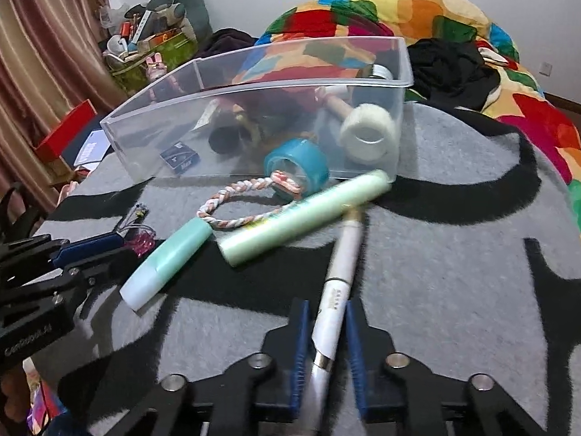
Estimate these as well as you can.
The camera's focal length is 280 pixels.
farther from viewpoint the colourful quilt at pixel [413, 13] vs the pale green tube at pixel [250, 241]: the colourful quilt
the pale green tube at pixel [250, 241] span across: 1.7 cm
